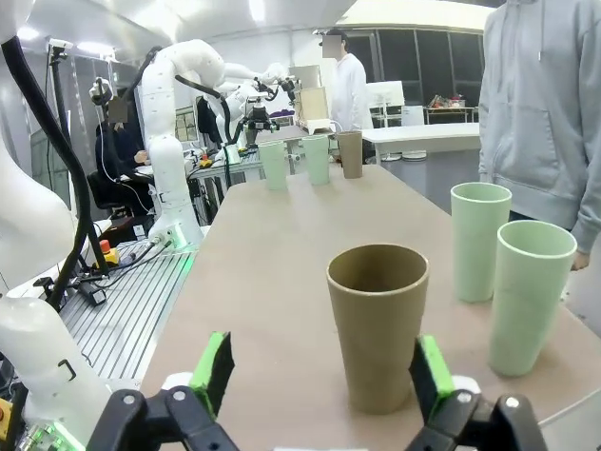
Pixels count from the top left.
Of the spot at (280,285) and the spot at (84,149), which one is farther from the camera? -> The spot at (84,149)
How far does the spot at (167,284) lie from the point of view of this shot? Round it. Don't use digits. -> One hundred centimetres
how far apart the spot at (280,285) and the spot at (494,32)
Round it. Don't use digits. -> Eighty-seven centimetres
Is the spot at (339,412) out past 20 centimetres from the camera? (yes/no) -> Yes
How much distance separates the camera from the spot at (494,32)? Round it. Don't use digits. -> Seventy-five centimetres
